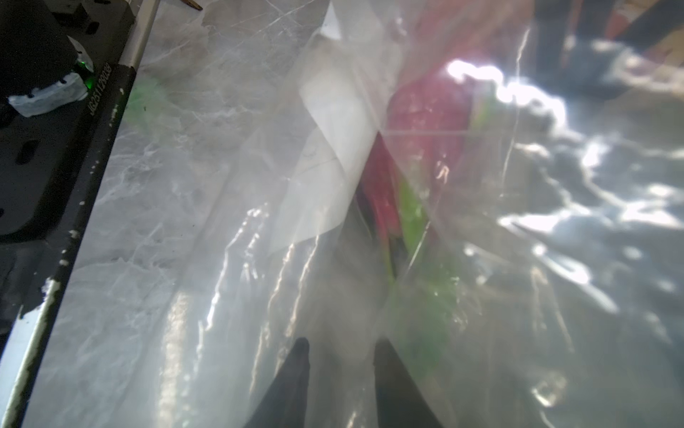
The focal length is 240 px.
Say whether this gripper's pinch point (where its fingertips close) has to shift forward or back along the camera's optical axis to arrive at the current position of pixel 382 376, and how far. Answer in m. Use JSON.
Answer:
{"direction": "back", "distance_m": 0.022}

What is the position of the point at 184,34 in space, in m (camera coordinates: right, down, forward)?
(-0.138, -0.147, 0.211)

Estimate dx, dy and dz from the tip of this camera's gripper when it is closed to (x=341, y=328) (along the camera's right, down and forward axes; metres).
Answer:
(0.000, 0.006, 0.031)

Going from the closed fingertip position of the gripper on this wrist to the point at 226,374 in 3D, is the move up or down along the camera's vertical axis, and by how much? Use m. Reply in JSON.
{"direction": "down", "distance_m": 0.018}

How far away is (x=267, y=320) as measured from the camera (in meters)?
0.121

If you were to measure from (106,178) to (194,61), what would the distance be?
11.5 cm

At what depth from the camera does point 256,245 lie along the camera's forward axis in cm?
13.7

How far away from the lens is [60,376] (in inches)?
3.91

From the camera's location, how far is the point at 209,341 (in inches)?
4.45

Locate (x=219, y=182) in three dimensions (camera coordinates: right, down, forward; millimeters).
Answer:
(-78, -19, 154)

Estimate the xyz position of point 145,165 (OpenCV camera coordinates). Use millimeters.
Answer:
(-121, -28, 149)

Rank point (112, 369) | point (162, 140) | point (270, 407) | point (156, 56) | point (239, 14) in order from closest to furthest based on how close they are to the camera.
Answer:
point (270, 407) < point (112, 369) < point (162, 140) < point (156, 56) < point (239, 14)

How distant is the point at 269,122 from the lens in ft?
0.598

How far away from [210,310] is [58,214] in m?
0.094

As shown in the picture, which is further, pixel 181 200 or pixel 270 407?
pixel 181 200

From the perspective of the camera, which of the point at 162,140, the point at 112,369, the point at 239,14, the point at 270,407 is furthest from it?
the point at 239,14

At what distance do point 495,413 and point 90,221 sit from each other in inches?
9.21

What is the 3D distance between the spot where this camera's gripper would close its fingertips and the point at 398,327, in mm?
49

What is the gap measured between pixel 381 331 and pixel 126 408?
0.381 feet

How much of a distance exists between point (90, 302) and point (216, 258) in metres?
0.056

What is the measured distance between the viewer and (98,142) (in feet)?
0.488

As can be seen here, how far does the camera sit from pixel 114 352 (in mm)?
106

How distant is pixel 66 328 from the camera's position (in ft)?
0.350

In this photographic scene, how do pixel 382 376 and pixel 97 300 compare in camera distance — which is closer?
pixel 382 376

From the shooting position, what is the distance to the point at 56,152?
131 millimetres

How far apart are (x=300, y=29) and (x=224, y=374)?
285 mm

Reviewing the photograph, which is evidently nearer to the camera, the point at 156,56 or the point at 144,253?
the point at 144,253
